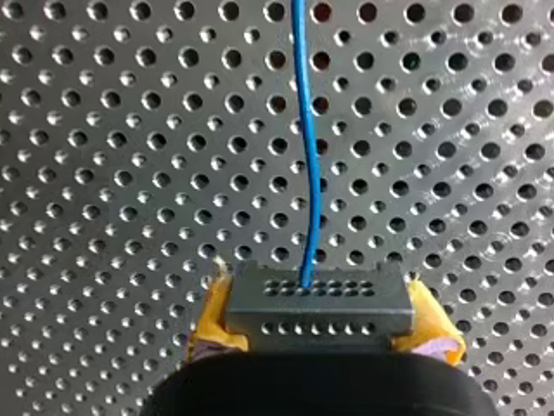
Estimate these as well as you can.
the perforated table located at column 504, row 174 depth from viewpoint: 24.5 cm.
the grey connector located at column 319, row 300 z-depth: 11.4 cm.
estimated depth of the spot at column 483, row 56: 22.5 cm.
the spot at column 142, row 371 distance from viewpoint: 32.6 cm.
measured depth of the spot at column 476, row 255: 26.2 cm.
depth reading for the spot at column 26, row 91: 26.4 cm.
